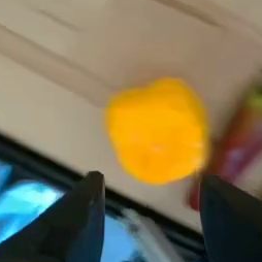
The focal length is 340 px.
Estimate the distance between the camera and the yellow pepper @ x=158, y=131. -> 0.218 m
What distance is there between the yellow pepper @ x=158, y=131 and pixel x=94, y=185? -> 0.130 m
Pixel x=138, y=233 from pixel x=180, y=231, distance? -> 0.042 m
